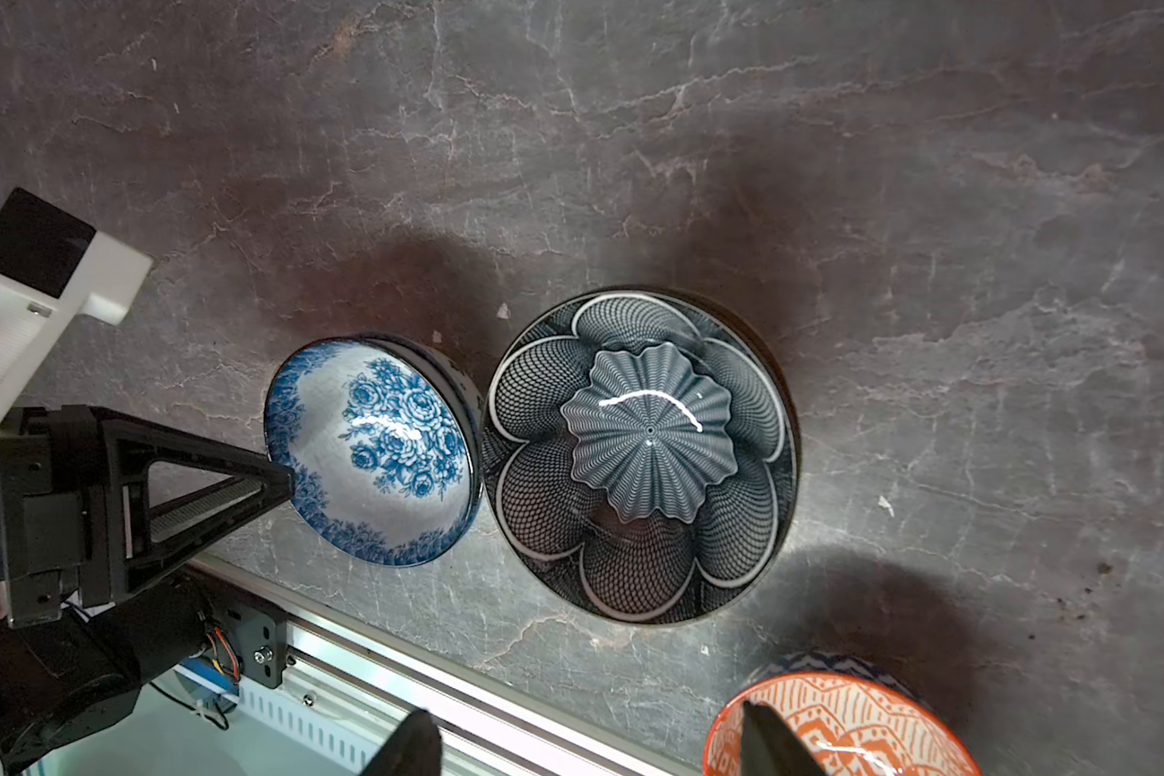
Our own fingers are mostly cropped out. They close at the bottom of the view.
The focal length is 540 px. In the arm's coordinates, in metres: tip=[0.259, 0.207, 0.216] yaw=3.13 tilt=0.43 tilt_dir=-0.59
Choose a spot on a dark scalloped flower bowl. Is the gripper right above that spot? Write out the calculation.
Dark scalloped flower bowl: pixel (642, 469)
Where the gripper would land: (706, 493)
Error right in the image ≈ -0.029 m
Error up in the image ≈ 0.004 m
Image right, in the arm's axes = (cos(yaw), sin(yaw)) = (cos(3.13), sin(3.13)) = (-1.000, 0.012)
Image up, in the arm's axes = (-sin(yaw), cos(yaw)) = (-0.012, -1.000)
Move = error right × image right + error up × image up = -0.029 × (-1.000, 0.012) + 0.004 × (-0.012, -1.000) = (0.029, -0.004) m
New position = tip + move = (0.259, 0.207) + (0.029, -0.004) = (0.288, 0.203) m
Length of the move = √(0.029² + (-0.004)²) = 0.029 m
Lined up (within 0.02 m)? 0.029 ≥ 0.02, so no
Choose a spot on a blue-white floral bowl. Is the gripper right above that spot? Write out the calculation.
Blue-white floral bowl: pixel (370, 422)
Where the gripper would land: (706, 493)
Error right in the image ≈ -0.182 m
Error up in the image ≈ 0.009 m
Image right, in the arm's axes = (cos(yaw), sin(yaw)) = (cos(3.13), sin(3.13)) = (-1.000, 0.012)
Image up, in the arm's axes = (-sin(yaw), cos(yaw)) = (-0.012, -1.000)
Move = error right × image right + error up × image up = -0.182 × (-1.000, 0.012) + 0.009 × (-0.012, -1.000) = (0.182, -0.011) m
New position = tip + move = (0.259, 0.207) + (0.182, -0.011) = (0.441, 0.196) m
Length of the move = √(0.182² + (-0.011)²) = 0.182 m
Lined up (within 0.02 m)? 0.182 ≥ 0.02, so no
